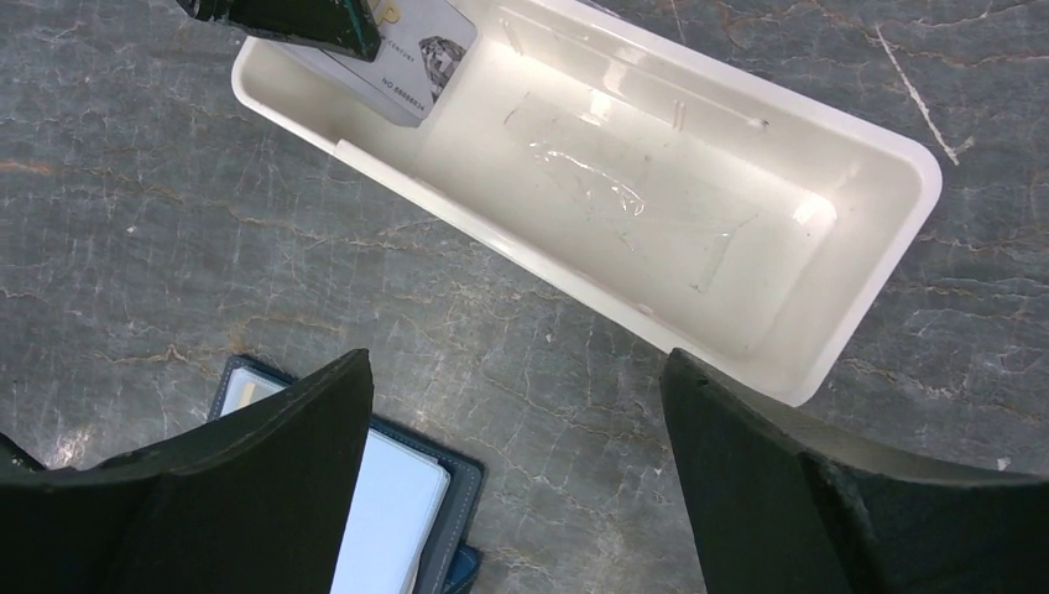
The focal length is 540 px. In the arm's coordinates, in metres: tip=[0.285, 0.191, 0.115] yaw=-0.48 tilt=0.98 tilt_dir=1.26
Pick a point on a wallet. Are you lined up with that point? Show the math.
Wallet: at (449, 559)
Where the gripper would land if lowered vertically: (574, 349)
Error right in the image ≈ -0.060 m
Error up in the image ≈ -0.100 m
Image right, in the arm's axes = (cos(yaw), sin(yaw)) = (cos(-0.48), sin(-0.48)) = (0.887, -0.462)
Image up, in the arm's axes = (-sin(yaw), cos(yaw)) = (0.462, 0.887)
Move = error right × image right + error up × image up = -0.060 × (0.887, -0.462) + (-0.100) × (0.462, 0.887) = (-0.099, -0.061) m
New position = tip + move = (0.285, 0.191) + (-0.099, -0.061) = (0.186, 0.130) m
Distance to move = √((-0.099)² + (-0.061)²) = 0.116 m
Lined up (within 0.02 m)? 0.116 ≥ 0.02, so no
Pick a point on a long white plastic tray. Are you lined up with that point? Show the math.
Long white plastic tray: at (715, 207)
Where the gripper would land if lowered vertically: (574, 349)
Error right in the image ≈ 0.065 m
Error up in the image ≈ 0.064 m
Image right, in the arm's axes = (cos(yaw), sin(yaw)) = (cos(-0.48), sin(-0.48)) = (0.887, -0.462)
Image up, in the arm's axes = (-sin(yaw), cos(yaw)) = (0.462, 0.887)
Move = error right × image right + error up × image up = 0.065 × (0.887, -0.462) + 0.064 × (0.462, 0.887) = (0.087, 0.027) m
New position = tip + move = (0.285, 0.191) + (0.087, 0.027) = (0.372, 0.218) m
Distance to move = √(0.087² + 0.027²) = 0.091 m
Lined up (within 0.02 m)? 0.091 ≥ 0.02, so no
